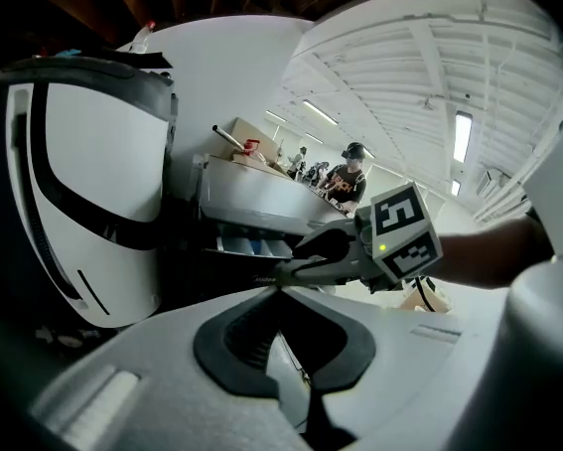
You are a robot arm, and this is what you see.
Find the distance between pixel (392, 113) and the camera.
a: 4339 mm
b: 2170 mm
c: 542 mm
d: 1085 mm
b
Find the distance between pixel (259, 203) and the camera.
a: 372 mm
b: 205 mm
a
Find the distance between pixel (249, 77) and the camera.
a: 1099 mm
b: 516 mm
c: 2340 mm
a
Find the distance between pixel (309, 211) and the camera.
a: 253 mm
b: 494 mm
b
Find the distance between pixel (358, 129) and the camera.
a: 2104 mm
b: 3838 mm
b
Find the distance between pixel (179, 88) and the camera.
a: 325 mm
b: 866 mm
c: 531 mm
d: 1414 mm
b
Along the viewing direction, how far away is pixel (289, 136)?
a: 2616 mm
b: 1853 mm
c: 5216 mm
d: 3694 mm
c
